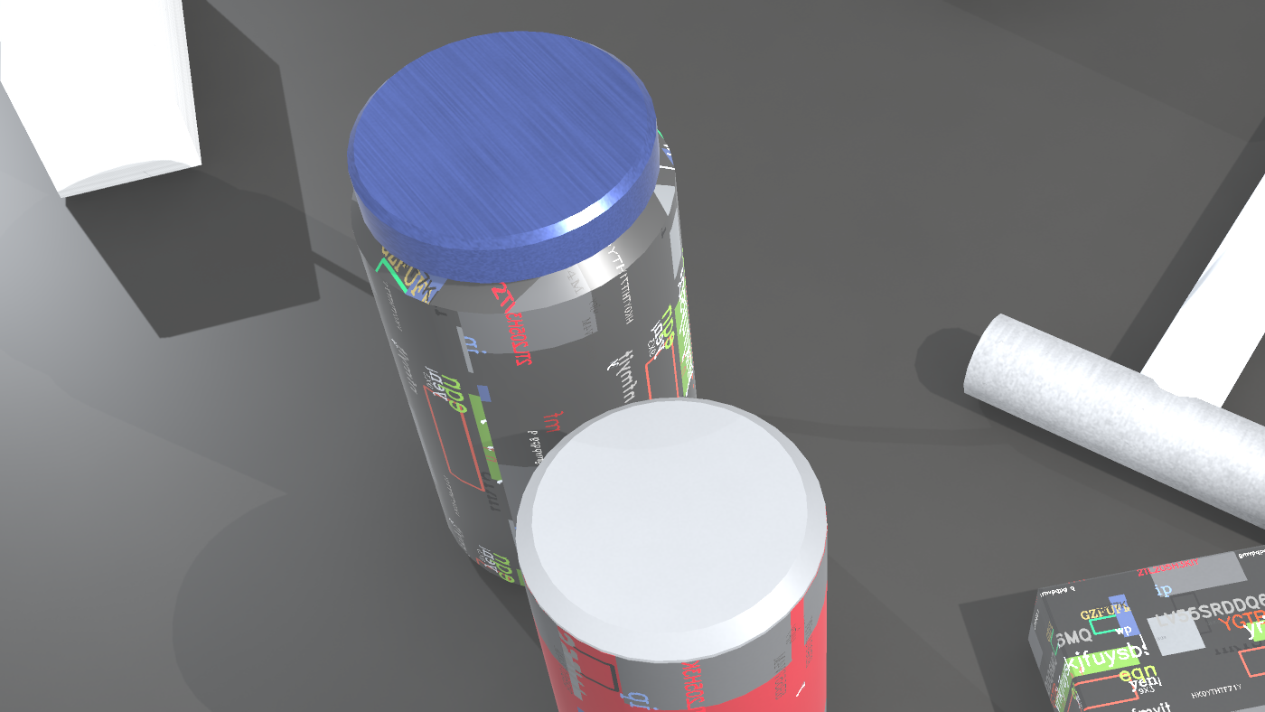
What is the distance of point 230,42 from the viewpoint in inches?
25.43

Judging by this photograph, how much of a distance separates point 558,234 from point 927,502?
17.4 cm

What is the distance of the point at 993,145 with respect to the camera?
57.4cm

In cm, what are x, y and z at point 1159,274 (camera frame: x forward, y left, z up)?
(53.1, -17.0, 2.6)

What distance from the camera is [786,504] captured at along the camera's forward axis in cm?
34.3

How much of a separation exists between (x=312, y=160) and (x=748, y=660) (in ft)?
1.076

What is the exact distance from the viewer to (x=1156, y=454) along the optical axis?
465mm

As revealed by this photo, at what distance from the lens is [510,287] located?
37.3 centimetres

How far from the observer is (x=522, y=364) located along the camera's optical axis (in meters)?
0.388

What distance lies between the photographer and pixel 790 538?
1.109ft

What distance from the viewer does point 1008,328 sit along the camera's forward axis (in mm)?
489

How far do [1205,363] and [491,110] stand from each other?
8.92 inches

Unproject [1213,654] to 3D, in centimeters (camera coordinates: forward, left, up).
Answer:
(41.5, -14.7, -7.5)

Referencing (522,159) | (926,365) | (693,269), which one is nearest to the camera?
(522,159)

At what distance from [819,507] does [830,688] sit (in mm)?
121

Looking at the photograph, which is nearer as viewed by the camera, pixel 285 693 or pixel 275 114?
pixel 285 693

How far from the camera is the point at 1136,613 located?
42.4 centimetres

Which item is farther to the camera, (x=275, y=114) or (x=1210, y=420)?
(x=275, y=114)

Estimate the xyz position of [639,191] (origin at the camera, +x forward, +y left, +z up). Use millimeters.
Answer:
(375, -2, 38)

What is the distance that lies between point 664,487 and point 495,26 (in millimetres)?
334

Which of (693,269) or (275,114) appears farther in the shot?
(275,114)

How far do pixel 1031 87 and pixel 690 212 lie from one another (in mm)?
134

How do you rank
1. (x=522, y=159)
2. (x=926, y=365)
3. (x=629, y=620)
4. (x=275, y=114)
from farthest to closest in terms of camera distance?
(x=275, y=114), (x=926, y=365), (x=522, y=159), (x=629, y=620)
